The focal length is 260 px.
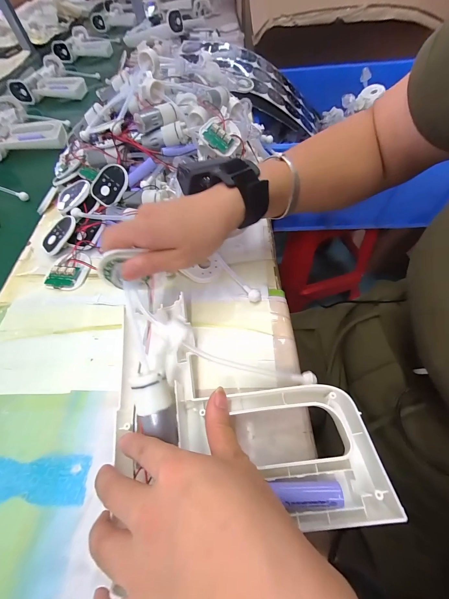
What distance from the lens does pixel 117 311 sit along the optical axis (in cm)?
28.8

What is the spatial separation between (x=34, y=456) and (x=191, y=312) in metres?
0.18

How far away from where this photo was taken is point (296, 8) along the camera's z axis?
2.316 ft

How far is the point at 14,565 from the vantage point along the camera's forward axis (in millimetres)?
179

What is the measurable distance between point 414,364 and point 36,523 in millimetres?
364

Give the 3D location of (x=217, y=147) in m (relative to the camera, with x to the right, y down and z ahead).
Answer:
(-0.009, -0.195, 0.329)

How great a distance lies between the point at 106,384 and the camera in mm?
244

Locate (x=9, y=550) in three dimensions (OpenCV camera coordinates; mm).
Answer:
(-154, 179, 183)

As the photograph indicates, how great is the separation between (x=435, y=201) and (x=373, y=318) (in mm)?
504

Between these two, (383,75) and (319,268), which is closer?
(383,75)

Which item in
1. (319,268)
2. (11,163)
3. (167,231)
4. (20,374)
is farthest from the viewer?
(319,268)

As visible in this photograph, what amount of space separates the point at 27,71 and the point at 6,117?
53.9 centimetres

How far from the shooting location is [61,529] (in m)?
0.19

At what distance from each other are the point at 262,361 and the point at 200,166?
19.8cm

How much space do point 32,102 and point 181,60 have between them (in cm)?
53.8

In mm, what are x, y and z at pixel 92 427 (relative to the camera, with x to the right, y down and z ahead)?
(-116, 112, 225)

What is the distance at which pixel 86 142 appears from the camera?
39.5cm

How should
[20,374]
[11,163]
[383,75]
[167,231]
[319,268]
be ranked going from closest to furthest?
[167,231] → [20,374] → [11,163] → [383,75] → [319,268]

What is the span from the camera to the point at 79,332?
276mm

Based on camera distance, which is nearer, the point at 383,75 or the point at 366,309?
the point at 366,309

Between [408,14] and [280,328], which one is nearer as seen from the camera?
[280,328]

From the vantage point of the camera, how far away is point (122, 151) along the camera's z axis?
0.36 meters

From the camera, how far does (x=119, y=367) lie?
252 millimetres
